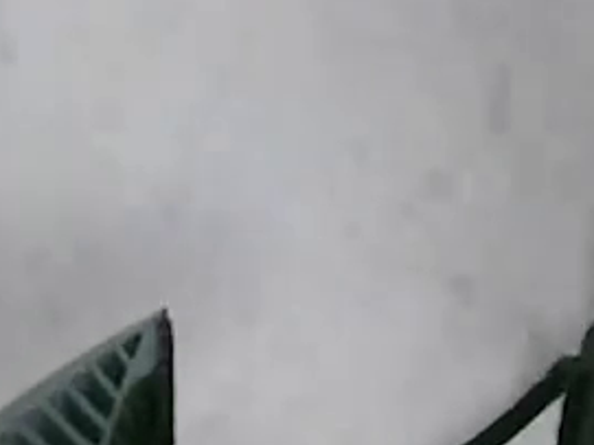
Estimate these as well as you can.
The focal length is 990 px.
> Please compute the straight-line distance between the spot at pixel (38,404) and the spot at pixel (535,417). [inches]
Around 4.3 in.
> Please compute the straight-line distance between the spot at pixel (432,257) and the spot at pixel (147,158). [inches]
Around 2.2 in.
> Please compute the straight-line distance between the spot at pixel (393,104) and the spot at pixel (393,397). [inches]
Around 2.1 in.
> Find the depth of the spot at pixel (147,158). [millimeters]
The depth is 183 mm.
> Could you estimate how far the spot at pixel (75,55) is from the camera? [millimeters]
Depth: 181 mm.
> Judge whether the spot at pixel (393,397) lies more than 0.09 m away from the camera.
Yes
